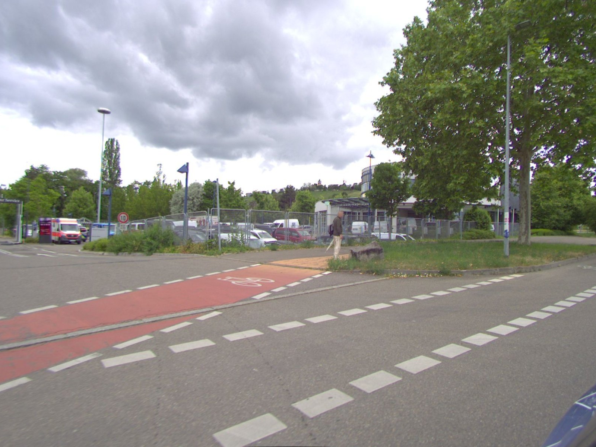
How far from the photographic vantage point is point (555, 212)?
5438 centimetres

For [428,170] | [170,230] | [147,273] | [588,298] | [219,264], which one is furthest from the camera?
[428,170]

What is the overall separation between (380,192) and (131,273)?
33777mm

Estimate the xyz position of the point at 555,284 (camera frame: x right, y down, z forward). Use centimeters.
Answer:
(617, 141, 903)

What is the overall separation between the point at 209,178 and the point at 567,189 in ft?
193

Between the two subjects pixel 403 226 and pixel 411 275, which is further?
pixel 403 226

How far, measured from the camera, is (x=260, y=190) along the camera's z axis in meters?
56.6

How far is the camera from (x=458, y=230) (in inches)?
1468

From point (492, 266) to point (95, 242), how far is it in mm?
22471

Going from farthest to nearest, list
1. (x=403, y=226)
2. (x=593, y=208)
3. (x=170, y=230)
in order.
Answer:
(x=593, y=208)
(x=403, y=226)
(x=170, y=230)

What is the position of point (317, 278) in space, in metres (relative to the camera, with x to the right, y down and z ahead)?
(0.49, 1.32, 9.19)

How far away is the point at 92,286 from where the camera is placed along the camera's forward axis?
24.5ft

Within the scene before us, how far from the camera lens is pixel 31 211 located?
36483 mm

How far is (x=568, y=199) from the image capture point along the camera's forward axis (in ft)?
178

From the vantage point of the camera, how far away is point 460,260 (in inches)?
432

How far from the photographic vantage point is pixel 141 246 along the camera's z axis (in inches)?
696

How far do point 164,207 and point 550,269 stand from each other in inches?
2516

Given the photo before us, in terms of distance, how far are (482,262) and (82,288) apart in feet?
35.2

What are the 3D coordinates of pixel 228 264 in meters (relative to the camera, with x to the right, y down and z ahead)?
(-2.14, 1.20, 11.28)

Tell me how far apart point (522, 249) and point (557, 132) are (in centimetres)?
481

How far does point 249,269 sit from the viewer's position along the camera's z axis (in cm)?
1026

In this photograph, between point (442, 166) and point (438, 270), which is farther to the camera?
point (442, 166)

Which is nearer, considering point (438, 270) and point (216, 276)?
point (216, 276)
